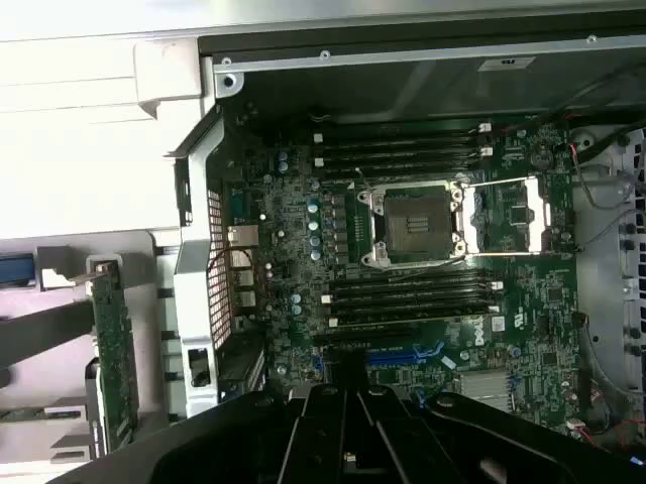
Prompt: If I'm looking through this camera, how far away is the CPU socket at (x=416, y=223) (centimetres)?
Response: approx. 35.0 cm

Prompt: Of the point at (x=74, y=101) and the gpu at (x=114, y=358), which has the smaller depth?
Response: the gpu at (x=114, y=358)

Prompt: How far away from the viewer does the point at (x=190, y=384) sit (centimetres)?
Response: approx. 20.3 cm

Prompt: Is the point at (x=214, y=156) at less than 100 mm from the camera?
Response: no

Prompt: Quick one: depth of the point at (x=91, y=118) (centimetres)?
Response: approx. 36.2 cm

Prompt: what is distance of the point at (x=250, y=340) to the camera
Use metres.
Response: approx. 0.325 m

